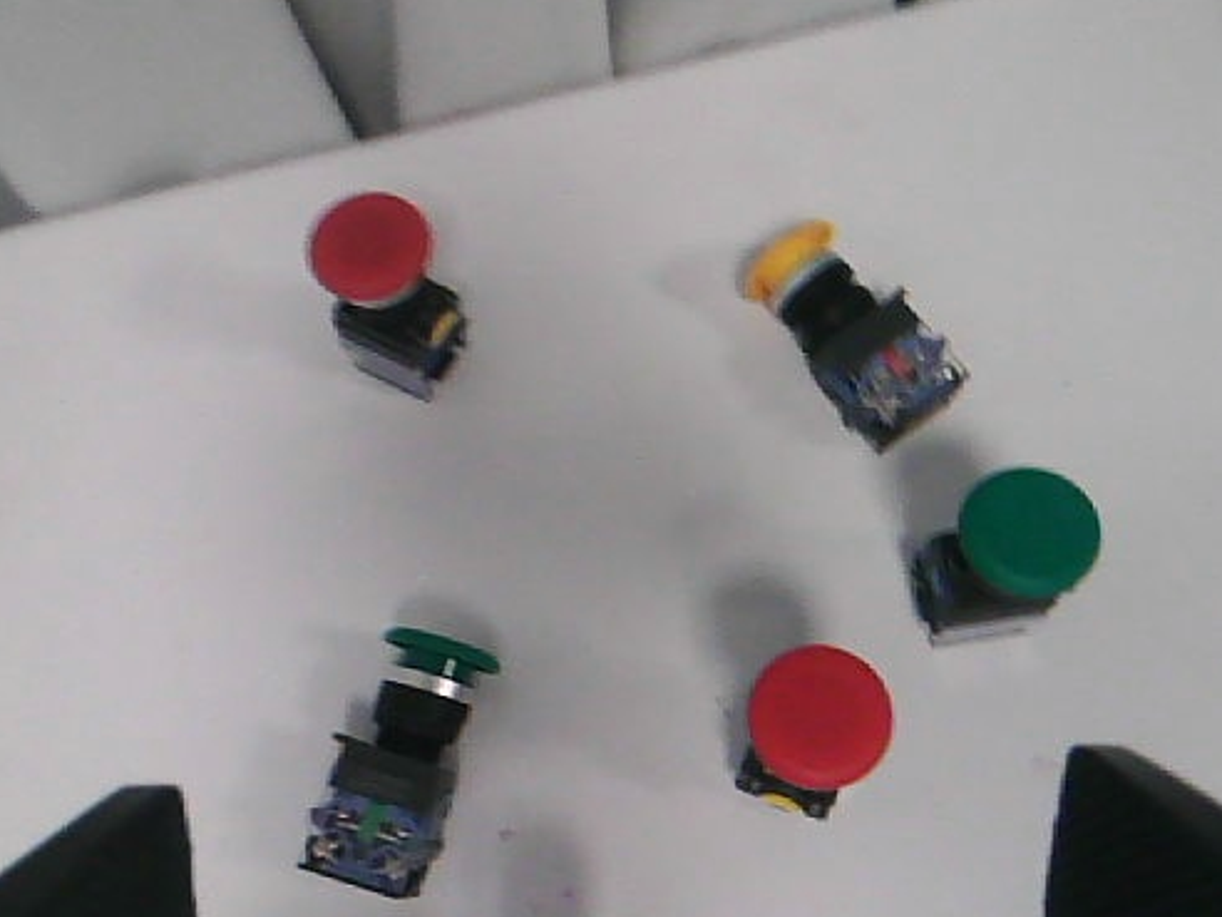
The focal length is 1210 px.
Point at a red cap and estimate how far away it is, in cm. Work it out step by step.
Location: (818, 704)
Edges: (768, 667), (870, 769)
Span in the image = sqrt((870 - 768)**2 + (769 - 667)**2) = 144 px
True span ~ 3.8 cm
Distance from the camera = focal length * true span / span in the image = 1210 * 3.8 / 144 = 31.9 cm
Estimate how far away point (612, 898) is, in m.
0.382
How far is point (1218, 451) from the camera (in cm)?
42.5
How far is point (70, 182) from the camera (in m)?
0.468
